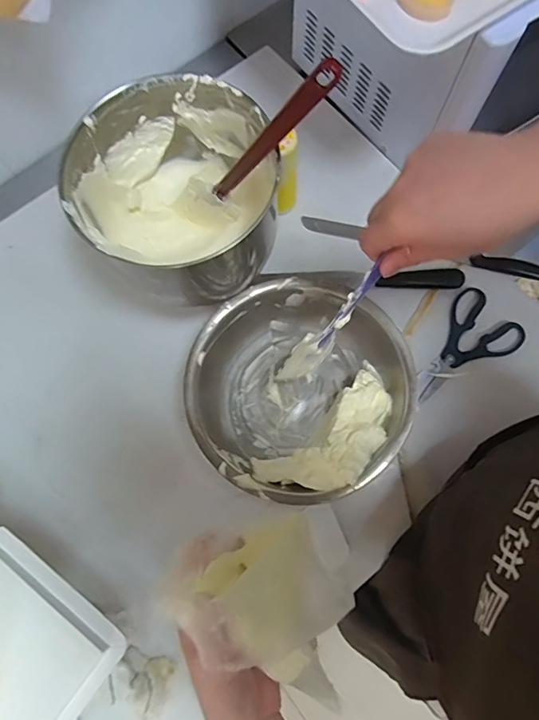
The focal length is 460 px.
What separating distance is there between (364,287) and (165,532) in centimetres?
42.6

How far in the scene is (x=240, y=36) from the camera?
942 millimetres

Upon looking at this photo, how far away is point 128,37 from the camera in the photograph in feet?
2.29

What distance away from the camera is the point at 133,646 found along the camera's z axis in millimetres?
540

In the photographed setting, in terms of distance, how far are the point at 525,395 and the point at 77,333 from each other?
2.072 ft

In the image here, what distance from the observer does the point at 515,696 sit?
24.6cm

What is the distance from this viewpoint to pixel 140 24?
0.69 metres

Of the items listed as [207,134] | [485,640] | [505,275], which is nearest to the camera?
[485,640]

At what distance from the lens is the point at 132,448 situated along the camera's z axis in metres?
0.67

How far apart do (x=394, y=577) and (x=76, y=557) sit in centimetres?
38.8

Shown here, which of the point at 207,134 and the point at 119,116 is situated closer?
the point at 119,116

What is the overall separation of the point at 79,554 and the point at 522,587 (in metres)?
0.50

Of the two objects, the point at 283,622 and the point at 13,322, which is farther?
the point at 13,322

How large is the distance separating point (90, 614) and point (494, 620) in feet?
1.12

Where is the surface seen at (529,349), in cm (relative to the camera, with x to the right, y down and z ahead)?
(35.1, -1.5, 62.5)

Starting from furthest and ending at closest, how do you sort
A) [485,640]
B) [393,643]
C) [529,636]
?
1. [393,643]
2. [485,640]
3. [529,636]

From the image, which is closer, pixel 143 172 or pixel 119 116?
pixel 119 116

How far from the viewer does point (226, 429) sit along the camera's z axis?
587 mm

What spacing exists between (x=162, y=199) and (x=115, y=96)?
0.15 m

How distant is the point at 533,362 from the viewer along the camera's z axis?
2.038 ft

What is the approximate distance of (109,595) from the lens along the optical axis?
0.57 m

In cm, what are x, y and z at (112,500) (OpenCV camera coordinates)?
(-21.4, 19.0, 63.0)

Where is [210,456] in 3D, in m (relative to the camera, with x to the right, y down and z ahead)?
(-0.067, 0.110, 0.530)
